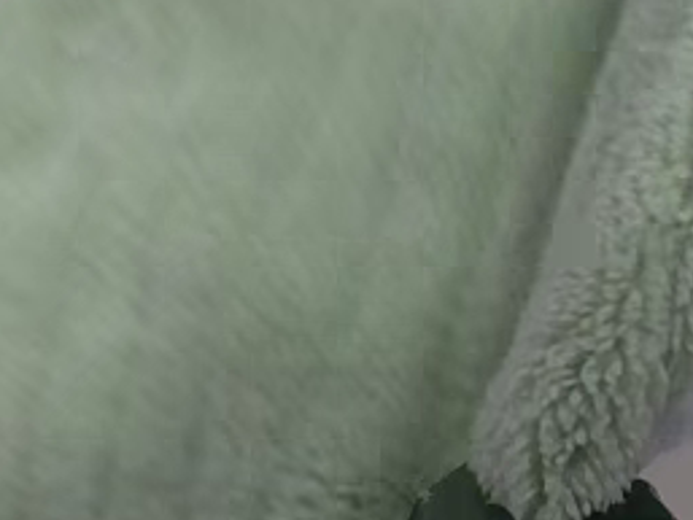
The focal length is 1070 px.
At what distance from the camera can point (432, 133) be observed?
12.6 centimetres

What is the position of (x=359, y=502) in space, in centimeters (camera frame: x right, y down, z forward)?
(0.1, 2.1, 9.2)

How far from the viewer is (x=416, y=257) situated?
0.113 m

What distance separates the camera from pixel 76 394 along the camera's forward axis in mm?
119

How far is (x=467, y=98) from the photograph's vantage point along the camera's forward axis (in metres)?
0.127

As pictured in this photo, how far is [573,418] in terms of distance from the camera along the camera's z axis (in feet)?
0.243

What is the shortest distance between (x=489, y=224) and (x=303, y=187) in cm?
2.6

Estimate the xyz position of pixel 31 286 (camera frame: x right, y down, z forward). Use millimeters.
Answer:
(-38, 4, 131)

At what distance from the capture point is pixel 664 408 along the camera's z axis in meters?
0.075

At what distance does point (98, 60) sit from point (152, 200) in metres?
0.034

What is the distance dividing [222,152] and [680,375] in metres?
0.076

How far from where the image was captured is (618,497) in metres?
0.072

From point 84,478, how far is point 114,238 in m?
0.032

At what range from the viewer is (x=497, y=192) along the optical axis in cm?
11.4

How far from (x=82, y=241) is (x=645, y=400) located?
8.0 cm

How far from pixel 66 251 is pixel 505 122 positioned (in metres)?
0.055

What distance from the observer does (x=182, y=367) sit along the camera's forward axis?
116 mm

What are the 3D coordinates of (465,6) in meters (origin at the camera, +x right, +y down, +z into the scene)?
(0.015, -0.032, 0.140)
